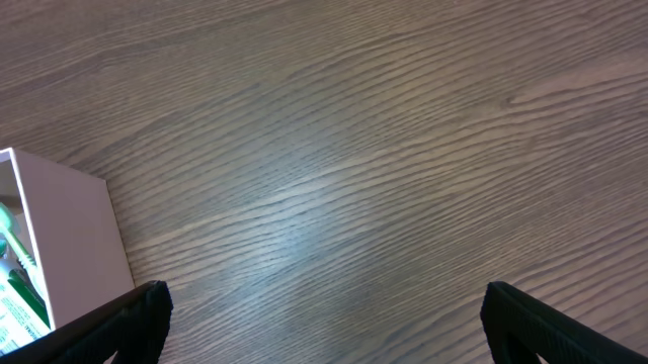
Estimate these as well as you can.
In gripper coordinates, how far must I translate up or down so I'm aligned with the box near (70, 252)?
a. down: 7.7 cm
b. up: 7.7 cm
a
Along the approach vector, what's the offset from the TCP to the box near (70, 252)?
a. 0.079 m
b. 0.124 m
b
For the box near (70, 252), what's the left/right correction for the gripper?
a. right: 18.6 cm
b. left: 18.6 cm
b
